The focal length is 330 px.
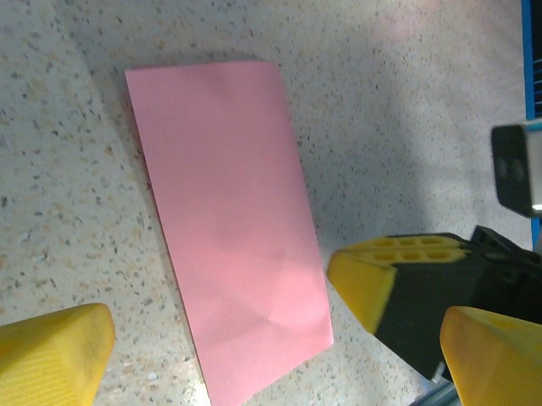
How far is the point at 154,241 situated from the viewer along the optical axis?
17.1 cm

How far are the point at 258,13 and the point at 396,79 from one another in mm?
157

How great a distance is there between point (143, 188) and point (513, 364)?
6.26 inches

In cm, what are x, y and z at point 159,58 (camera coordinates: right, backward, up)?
(-6.0, -17.6, 7.7)

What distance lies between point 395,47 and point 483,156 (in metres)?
0.208

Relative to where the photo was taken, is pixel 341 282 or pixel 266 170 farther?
pixel 266 170

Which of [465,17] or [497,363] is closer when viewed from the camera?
[497,363]

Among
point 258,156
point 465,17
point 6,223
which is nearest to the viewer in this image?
point 6,223

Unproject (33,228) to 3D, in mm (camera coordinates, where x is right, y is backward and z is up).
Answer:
(-102, -141, -11)

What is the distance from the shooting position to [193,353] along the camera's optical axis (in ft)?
0.595

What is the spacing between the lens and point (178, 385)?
6.91 inches

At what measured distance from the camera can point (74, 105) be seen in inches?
5.97

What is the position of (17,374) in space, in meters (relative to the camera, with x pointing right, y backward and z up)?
(-0.048, -0.062, -0.033)

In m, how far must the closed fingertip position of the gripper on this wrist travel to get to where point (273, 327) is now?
0.130

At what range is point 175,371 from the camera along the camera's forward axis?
0.574ft

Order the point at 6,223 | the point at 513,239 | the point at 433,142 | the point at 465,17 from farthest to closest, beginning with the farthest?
the point at 513,239, the point at 465,17, the point at 433,142, the point at 6,223

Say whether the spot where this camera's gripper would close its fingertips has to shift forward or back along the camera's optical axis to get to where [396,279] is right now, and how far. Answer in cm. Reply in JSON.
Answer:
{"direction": "forward", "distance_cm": 5.1}

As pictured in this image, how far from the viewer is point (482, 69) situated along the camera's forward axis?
0.427 meters

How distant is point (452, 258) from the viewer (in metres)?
0.147

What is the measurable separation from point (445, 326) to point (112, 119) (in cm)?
16.3

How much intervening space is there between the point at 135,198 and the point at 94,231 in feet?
0.080

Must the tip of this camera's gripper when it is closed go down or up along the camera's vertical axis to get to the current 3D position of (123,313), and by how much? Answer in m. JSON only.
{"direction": "down", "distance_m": 0.020}

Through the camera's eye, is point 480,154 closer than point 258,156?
No

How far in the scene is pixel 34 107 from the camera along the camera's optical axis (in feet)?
0.468

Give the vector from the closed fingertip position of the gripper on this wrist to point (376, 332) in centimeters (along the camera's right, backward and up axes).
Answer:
(4.7, -5.8, -2.6)

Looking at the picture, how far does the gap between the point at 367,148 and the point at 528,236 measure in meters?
0.407

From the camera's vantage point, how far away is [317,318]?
9.33 inches
